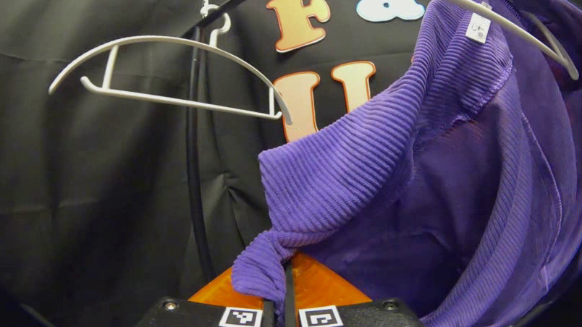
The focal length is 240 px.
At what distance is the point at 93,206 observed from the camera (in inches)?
15.47

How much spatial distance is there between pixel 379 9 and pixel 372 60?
22.7 cm

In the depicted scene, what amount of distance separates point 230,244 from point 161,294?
325 millimetres

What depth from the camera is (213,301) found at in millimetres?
79

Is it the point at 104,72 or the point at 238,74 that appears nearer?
the point at 104,72

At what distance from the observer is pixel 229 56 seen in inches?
11.43

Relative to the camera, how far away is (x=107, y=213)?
428mm

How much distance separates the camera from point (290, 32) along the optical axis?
2.203 feet

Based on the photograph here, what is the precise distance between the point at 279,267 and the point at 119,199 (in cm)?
56.4

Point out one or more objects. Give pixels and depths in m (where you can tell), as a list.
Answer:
- purple garment (457, 163)
- upright black post (195, 163): 0.279 m

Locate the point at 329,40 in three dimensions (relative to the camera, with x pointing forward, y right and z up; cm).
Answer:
(62.2, 12.7, 43.4)

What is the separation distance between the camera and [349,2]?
584mm

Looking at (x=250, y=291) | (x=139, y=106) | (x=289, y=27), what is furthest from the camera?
(x=289, y=27)

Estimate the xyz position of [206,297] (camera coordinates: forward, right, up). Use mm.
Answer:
(81, -35, -68)

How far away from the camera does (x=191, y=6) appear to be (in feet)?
2.460

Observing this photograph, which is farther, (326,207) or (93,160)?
(93,160)

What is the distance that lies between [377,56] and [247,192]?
65.8 centimetres

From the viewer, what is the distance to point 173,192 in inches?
24.98
